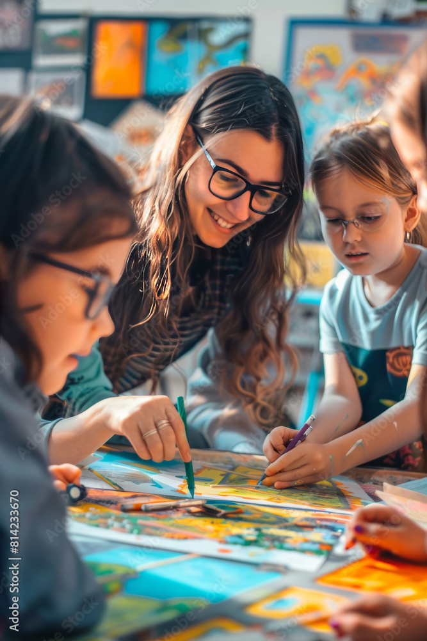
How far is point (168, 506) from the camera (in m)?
0.586
